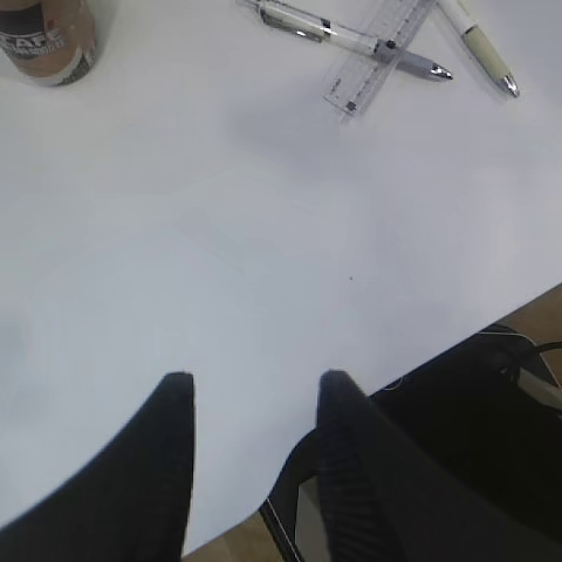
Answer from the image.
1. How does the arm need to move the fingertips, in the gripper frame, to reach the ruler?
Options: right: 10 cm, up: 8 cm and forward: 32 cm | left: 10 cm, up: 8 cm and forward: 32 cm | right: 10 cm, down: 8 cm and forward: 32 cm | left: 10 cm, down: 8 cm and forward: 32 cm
right: 10 cm, up: 8 cm and forward: 32 cm
